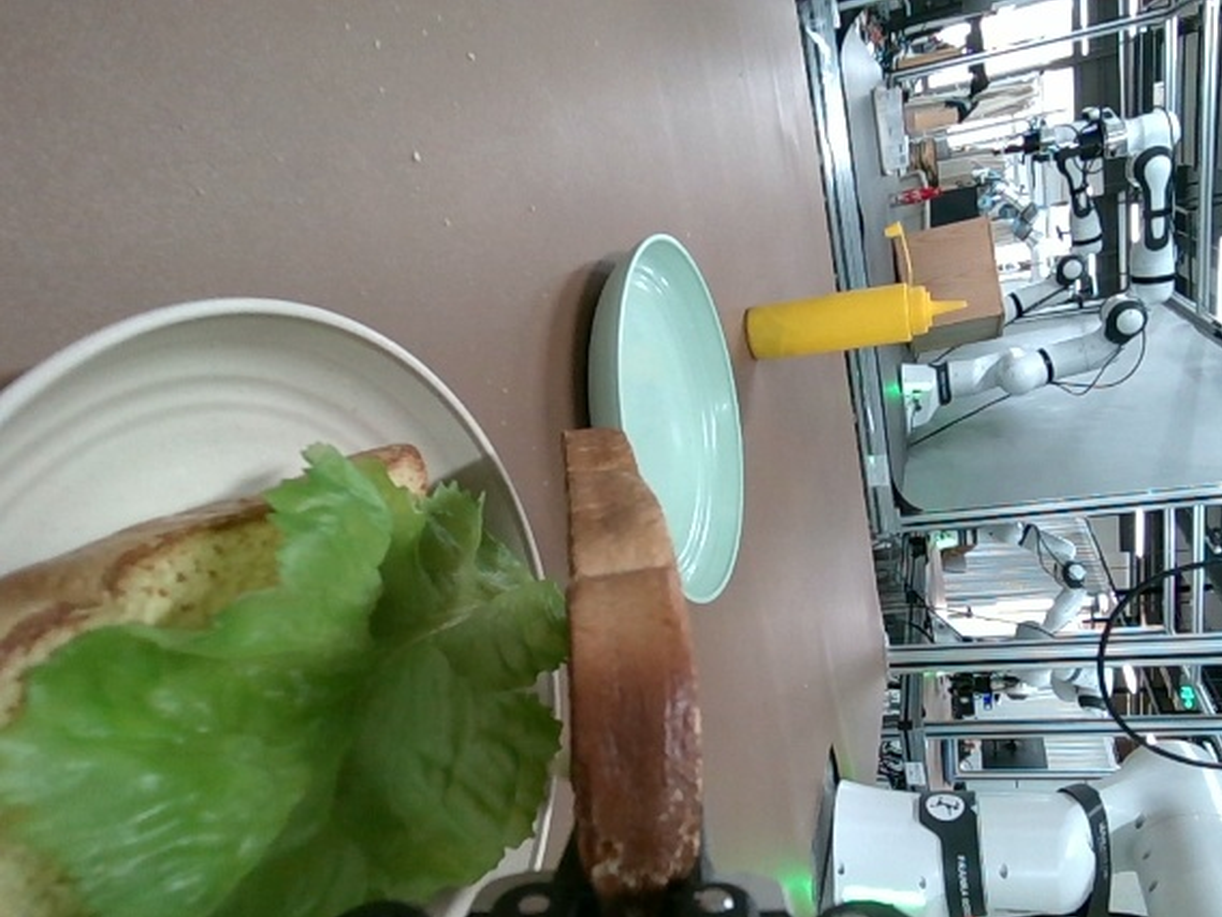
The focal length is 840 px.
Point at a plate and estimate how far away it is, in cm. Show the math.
Position in the image: (660, 379)
Endpoints: (637, 249), (696, 603)
Apparent size = sqrt((696 - 637)^2 + (603 - 249)^2) = 359 px
Physical size: about 19.0 cm
Distance from the camera = focal length * physical size / apparent size = 840 * 19.0 / 359 = 44.5 cm
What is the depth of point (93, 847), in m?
0.133
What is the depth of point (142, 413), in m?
0.170
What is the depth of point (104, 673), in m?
0.138
